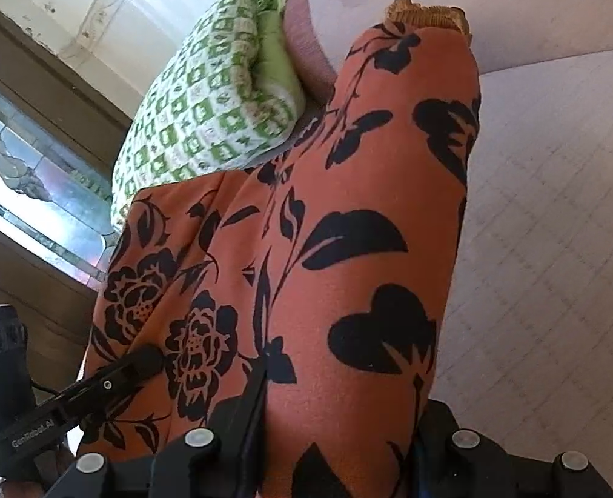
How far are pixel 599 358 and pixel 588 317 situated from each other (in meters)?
0.030

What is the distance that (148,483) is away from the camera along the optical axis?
0.219 feet

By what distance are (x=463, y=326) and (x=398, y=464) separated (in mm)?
196

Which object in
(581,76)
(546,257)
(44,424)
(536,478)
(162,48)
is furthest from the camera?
(162,48)

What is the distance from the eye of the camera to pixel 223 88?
0.523m

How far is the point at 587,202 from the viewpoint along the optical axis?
229 mm

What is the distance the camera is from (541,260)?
23.4 centimetres

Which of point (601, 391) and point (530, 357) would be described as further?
point (530, 357)

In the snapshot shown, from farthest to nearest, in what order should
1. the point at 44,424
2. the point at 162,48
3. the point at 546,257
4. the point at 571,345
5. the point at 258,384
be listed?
1. the point at 162,48
2. the point at 546,257
3. the point at 571,345
4. the point at 44,424
5. the point at 258,384

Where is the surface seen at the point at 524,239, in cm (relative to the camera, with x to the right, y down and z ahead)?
(16.7, -0.9, 25.2)

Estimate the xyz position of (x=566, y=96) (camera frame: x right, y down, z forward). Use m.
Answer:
(0.266, -0.163, 0.295)

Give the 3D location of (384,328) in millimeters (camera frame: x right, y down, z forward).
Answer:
(18, 18, 83)

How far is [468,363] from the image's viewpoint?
230mm

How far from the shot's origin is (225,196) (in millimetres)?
232

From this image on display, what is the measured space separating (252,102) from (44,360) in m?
1.109

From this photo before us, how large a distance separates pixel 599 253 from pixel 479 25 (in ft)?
1.074

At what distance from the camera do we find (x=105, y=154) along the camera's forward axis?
1.156m

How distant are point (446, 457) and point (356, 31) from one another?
0.536 metres

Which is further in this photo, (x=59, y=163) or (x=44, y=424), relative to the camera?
(x=59, y=163)

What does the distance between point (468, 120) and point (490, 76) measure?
1.238 feet

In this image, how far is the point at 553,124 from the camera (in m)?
0.290

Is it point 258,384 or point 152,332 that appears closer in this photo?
point 258,384

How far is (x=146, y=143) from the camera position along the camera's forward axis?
0.629 m
